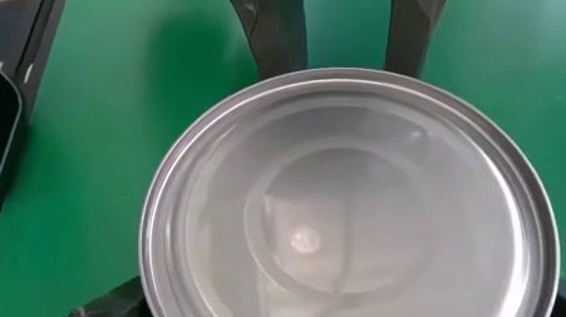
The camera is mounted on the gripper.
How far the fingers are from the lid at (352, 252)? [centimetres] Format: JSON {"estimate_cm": 2.5}
